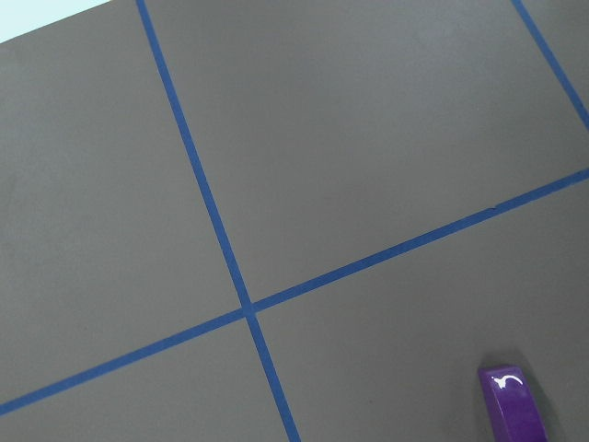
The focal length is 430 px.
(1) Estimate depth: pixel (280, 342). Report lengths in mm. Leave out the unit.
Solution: 418
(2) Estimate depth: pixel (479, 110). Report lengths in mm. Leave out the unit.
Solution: 461
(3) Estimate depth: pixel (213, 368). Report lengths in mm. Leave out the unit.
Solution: 416
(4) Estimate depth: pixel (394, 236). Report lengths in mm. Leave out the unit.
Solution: 436
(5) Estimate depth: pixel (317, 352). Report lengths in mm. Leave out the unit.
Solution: 415
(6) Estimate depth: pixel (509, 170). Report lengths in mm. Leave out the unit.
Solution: 445
